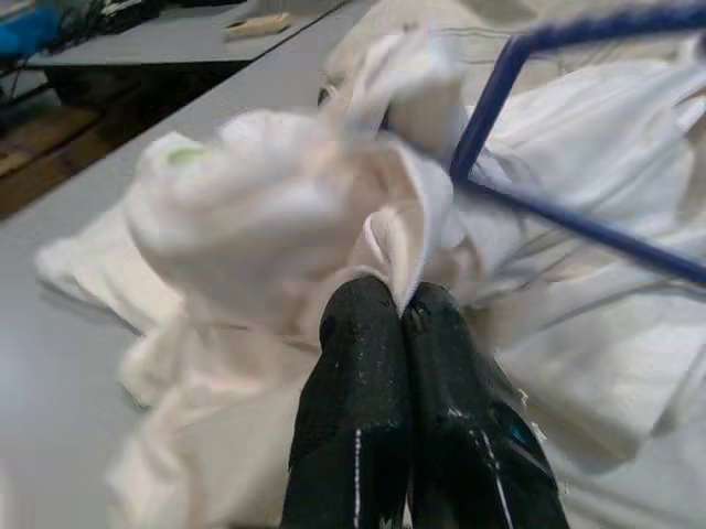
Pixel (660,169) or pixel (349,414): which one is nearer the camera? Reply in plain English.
Pixel (349,414) is nearer.
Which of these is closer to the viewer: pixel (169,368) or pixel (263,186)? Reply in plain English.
Closer: pixel (263,186)
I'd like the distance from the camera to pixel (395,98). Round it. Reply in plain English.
Roughly 11cm.
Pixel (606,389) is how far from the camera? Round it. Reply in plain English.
Approximately 14cm.
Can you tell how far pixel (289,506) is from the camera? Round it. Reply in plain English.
Its depth is about 6cm.
